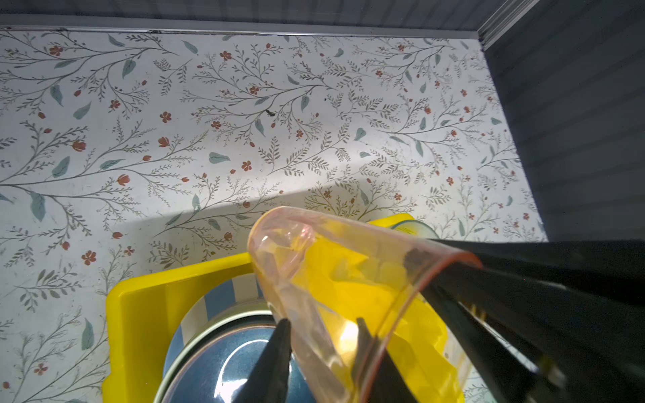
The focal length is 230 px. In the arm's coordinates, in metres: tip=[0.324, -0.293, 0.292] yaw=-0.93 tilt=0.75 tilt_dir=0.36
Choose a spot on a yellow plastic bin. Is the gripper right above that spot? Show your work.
Yellow plastic bin: at (148, 303)
Where the gripper would land: (320, 332)
Error right in the picture ≈ -0.150 m
Error up in the picture ≈ -0.015 m, ignoring height (the point only appears above the landing spot because of the viewpoint)
Picture right, in the arm's axes = (cos(yaw), sin(yaw)) = (cos(-0.93), sin(-0.93)) = (0.598, -0.802)
Picture up, in the arm's axes = (-sin(yaw), cos(yaw)) = (0.802, 0.598)
Move = error right × picture right + error up × picture up = -0.150 × (0.598, -0.802) + (-0.015) × (0.802, 0.598) = (-0.102, 0.111) m
Goal = tip + move = (0.324, -0.293) + (-0.102, 0.111) = (0.222, -0.182) m
Distance to move = √((-0.102)² + 0.111²) = 0.151 m
Lined up (within 0.02 m)? 0.151 ≥ 0.02, so no
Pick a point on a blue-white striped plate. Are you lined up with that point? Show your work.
Blue-white striped plate: at (238, 290)
Where the gripper would land: (320, 332)
Error right in the picture ≈ -0.050 m
Error up in the picture ≈ -0.005 m, ignoring height (the point only appears above the landing spot because of the viewpoint)
Picture right, in the arm's axes = (cos(yaw), sin(yaw)) = (cos(-0.93), sin(-0.93)) = (0.598, -0.802)
Picture up, in the arm's axes = (-sin(yaw), cos(yaw)) = (0.802, 0.598)
Move = error right × picture right + error up × picture up = -0.050 × (0.598, -0.802) + (-0.005) × (0.802, 0.598) = (-0.034, 0.037) m
Goal = tip + move = (0.324, -0.293) + (-0.034, 0.037) = (0.290, -0.256) m
Distance to move = √((-0.034)² + 0.037²) = 0.050 m
Lined up (within 0.02 m)? 0.050 ≥ 0.02, so no
